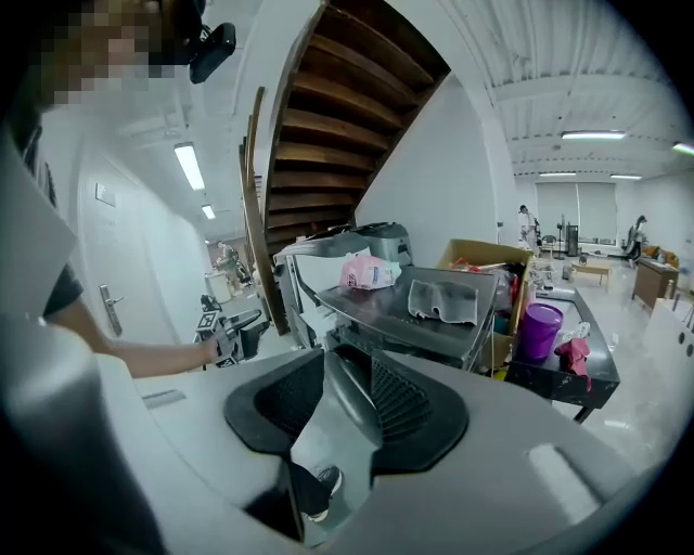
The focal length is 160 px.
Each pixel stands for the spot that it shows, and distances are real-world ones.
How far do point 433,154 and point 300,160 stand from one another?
3.935 ft

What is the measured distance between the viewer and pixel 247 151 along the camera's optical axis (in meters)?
1.22

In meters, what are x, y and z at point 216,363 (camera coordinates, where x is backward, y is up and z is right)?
(-0.307, -0.229, -0.326)

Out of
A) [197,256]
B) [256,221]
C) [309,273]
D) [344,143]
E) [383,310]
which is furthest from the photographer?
[197,256]

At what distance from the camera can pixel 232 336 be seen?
0.36 metres

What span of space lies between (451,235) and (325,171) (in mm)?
1400

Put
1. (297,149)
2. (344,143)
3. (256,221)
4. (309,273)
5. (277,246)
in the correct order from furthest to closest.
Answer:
(277,246) > (256,221) > (344,143) > (297,149) > (309,273)

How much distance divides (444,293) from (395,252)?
1.04 meters

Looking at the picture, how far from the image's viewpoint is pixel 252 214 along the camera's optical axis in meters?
1.57

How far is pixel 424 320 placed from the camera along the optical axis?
1.222ft

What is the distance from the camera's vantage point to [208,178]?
2079 millimetres

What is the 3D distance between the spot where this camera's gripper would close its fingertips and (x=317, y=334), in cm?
43.8

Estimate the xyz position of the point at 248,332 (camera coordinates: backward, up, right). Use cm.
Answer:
(-39.7, -16.9, -27.5)

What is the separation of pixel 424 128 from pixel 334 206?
1.36m

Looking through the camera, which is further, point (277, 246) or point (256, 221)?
point (277, 246)

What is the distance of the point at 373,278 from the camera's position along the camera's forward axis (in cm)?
61.8

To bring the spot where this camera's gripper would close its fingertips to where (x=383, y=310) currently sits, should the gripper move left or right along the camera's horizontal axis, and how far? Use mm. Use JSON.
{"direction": "right", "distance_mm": 110}

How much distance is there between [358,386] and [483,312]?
15.78 inches

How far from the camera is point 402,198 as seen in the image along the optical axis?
162.8cm

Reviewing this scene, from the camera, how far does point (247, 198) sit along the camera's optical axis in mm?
1518

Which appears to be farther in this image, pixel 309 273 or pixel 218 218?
pixel 218 218

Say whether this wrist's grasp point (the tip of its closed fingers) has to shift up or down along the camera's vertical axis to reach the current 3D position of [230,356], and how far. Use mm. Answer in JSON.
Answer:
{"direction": "down", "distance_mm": 154}

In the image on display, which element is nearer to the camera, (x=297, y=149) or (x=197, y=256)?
(x=297, y=149)

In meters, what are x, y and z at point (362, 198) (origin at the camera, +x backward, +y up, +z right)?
(-2.031, 0.950, 0.191)

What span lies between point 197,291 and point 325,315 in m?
3.85

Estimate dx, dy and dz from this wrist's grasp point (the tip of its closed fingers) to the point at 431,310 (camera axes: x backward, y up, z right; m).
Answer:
(-0.264, -0.043, 0.210)

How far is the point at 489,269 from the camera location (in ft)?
2.69
